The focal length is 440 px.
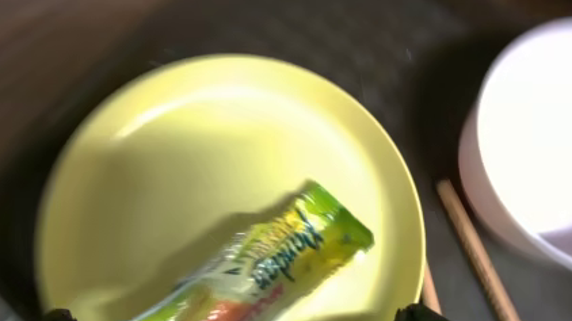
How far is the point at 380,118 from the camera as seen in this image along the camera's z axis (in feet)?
0.844

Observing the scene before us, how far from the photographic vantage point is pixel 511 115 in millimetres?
250

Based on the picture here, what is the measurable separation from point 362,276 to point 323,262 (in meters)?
0.024

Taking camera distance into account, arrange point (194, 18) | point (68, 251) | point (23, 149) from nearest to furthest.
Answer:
point (68, 251), point (23, 149), point (194, 18)

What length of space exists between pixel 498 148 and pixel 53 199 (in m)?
0.232

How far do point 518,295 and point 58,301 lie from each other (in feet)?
0.742

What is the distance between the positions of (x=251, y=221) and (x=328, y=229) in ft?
0.132

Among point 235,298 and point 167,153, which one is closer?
point 235,298

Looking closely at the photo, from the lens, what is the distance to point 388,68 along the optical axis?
10.53 inches

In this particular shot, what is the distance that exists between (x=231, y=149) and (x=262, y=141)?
0.058ft

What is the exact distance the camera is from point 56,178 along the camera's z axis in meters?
0.207

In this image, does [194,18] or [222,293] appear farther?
[194,18]

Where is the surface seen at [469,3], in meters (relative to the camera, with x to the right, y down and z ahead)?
(0.111, -0.096, 0.286)

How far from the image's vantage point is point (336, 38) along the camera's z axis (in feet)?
0.888

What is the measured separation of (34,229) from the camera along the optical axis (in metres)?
0.219

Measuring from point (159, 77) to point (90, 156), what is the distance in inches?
2.17

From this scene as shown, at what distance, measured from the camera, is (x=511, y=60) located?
0.732 feet

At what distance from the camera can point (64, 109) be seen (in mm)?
241

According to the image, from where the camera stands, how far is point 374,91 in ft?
0.861

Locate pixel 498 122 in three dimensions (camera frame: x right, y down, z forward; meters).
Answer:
(0.111, -0.020, 0.247)

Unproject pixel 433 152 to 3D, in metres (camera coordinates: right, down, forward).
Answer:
(0.080, -0.004, 0.254)

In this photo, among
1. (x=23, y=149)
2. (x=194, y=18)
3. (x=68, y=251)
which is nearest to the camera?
(x=68, y=251)
